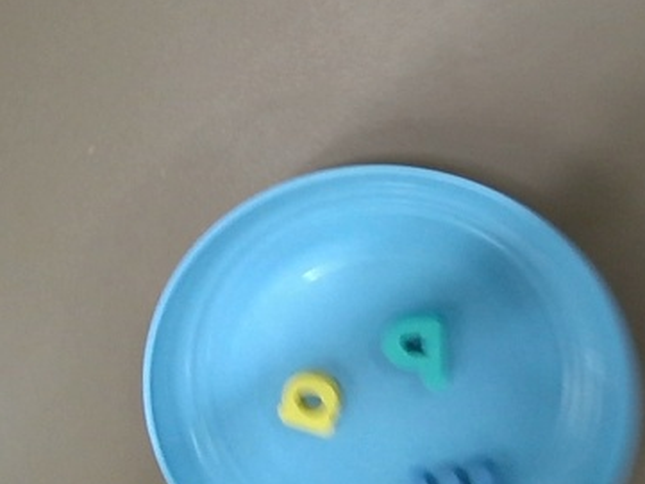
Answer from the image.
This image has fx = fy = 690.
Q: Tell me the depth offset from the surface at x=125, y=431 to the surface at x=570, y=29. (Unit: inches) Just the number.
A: -2.6
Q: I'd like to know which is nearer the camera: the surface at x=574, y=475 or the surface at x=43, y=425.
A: surface at x=574, y=475
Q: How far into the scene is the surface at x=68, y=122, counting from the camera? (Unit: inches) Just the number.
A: 11.6
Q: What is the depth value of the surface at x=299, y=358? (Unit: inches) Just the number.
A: 11.6
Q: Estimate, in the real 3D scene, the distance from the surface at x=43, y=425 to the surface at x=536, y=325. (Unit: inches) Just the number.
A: 8.9
